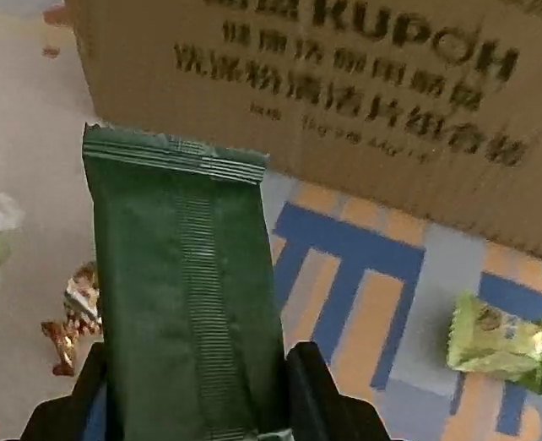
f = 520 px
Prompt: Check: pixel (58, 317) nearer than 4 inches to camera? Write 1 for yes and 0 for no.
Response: 0

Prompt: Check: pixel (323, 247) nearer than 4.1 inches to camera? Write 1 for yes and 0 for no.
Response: 0

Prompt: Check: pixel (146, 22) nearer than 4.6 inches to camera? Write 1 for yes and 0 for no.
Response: 0

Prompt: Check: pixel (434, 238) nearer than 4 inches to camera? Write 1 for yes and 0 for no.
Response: 0

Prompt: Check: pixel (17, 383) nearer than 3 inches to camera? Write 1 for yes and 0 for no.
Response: 0

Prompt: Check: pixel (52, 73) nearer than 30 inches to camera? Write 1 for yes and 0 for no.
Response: 1

